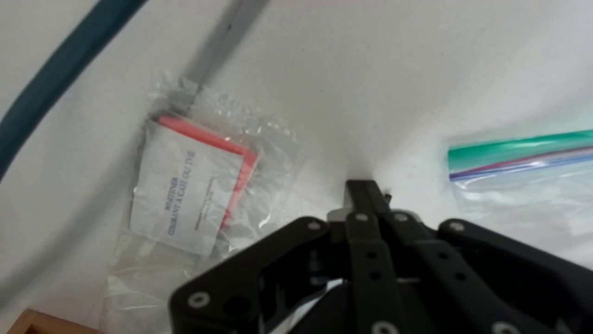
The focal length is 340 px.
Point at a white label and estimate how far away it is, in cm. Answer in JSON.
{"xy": [188, 175], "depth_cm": 15.3}
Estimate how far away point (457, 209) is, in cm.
17.8
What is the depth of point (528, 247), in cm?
11.0
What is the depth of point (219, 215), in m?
0.16
